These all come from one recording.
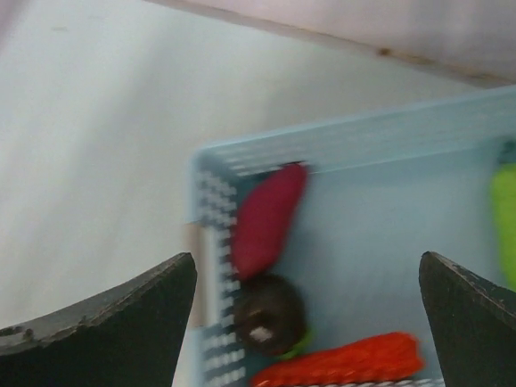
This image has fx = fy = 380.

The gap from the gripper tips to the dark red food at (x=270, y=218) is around 17.8 cm.
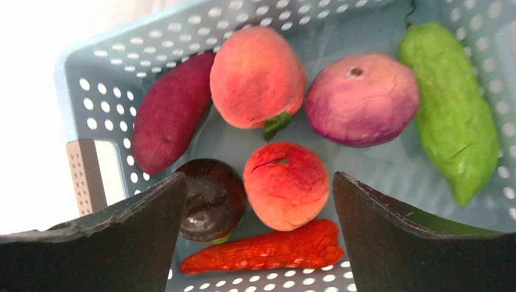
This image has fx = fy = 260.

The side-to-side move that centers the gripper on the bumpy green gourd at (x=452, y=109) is 12.8 cm right.
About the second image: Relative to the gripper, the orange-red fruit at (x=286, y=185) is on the right.
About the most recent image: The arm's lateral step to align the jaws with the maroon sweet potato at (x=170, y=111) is 6.9 cm left.
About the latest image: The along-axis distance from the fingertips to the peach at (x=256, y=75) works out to 5.9 cm.
